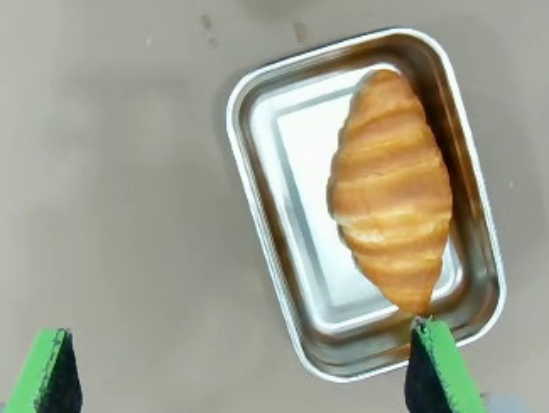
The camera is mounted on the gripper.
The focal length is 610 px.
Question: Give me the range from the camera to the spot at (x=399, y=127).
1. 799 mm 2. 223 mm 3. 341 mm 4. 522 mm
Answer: 3

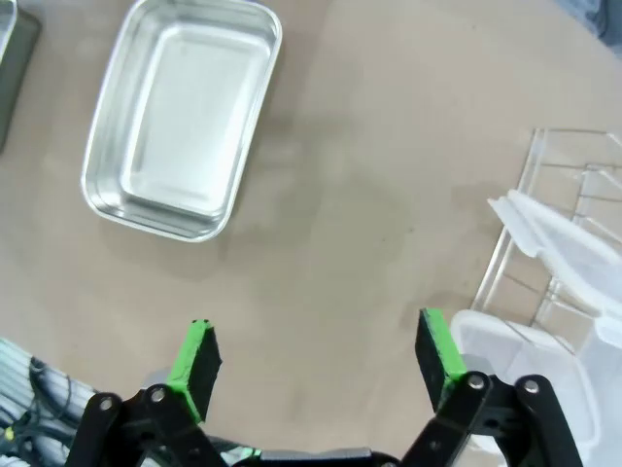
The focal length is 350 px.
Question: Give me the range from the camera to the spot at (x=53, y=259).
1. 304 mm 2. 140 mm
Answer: 1

